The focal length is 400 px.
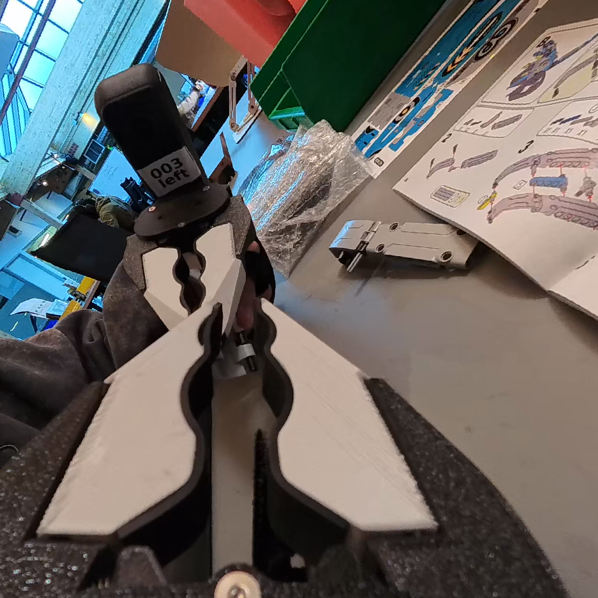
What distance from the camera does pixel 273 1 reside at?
2.102ft

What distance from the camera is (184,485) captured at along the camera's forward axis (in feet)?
0.211

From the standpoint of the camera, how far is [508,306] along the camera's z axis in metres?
0.197

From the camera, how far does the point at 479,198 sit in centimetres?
22.5

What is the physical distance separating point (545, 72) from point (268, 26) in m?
0.532

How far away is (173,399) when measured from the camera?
84 mm

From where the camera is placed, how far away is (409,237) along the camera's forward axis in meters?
0.260

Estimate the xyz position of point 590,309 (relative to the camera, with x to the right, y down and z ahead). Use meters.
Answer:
(0.100, 0.006, 0.156)

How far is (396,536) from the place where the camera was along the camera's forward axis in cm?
6.2

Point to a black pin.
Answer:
[252, 367]

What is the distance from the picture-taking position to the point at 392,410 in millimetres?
88

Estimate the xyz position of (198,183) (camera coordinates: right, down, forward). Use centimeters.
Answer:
(-7.9, -8.4, 30.3)
